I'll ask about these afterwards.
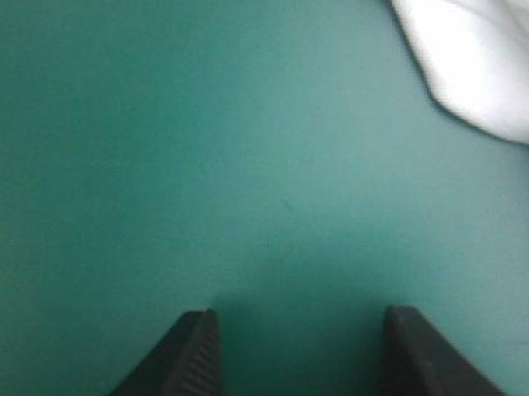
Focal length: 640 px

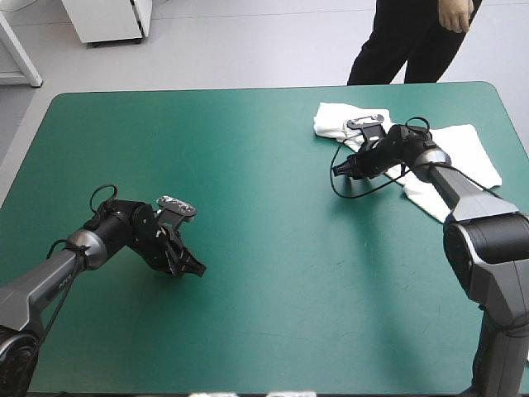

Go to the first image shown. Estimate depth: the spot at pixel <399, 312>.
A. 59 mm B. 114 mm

B

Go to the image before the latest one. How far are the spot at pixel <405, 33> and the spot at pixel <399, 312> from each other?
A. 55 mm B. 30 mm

A

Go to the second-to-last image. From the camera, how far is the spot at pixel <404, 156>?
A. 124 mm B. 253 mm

A

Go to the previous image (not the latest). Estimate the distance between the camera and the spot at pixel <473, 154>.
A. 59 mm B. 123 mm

B

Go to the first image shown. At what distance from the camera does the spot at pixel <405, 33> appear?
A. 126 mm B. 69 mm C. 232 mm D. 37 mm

A

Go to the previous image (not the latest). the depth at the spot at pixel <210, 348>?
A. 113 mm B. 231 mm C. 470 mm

A

